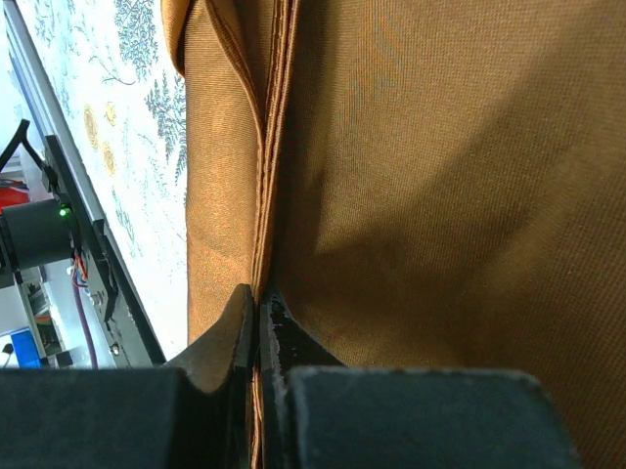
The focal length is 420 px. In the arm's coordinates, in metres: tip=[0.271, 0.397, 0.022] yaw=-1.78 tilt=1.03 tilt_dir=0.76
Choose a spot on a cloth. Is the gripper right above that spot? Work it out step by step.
Cloth: pixel (430, 137)
Going straight down, the gripper lands at: (289, 280)
Gap right in the image ≈ 0.051 m
Gap up in the image ≈ 0.057 m
Image right, in the arm's axes = (cos(yaw), sin(yaw)) = (cos(-1.78), sin(-1.78)) = (-0.208, -0.978)
Image up, in the arm's axes = (-sin(yaw), cos(yaw)) = (0.978, -0.208)
Move = gap right × image right + gap up × image up = 0.051 × (-0.208, -0.978) + 0.057 × (0.978, -0.208) = (0.045, -0.062) m
New position = tip + move = (0.271, 0.397) + (0.045, -0.062) = (0.316, 0.335) m
Length of the move = √(0.045² + (-0.062)²) = 0.077 m
Lined up (within 0.02 m)? 0.077 ≥ 0.02, so no
